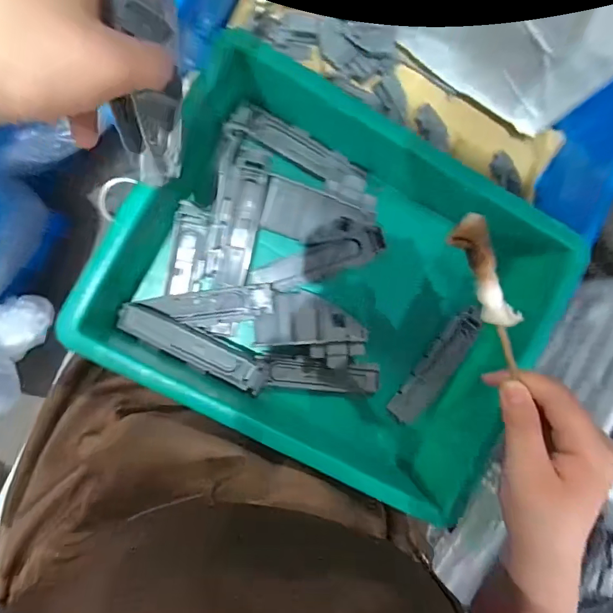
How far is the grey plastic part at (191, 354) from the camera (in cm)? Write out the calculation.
Edge pixels: (119, 310), (265, 382)
Actual size ≈ 14.0 cm
Apparent size = sqrt((265 - 119)^2 + (382 - 310)^2) = 163 px
Focal length ≈ 420 px
Depth = focal length * actual size / apparent size = 420 * 14.0 / 163 = 36.1 cm
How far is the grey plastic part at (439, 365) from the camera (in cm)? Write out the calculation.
Edge pixels: (480, 310), (398, 421)
Actual size ≈ 13.1 cm
Apparent size = sqrt((480 - 398)^2 + (421 - 310)^2) = 138 px
Depth = focal length * actual size / apparent size = 420 * 13.1 / 138 = 39.9 cm
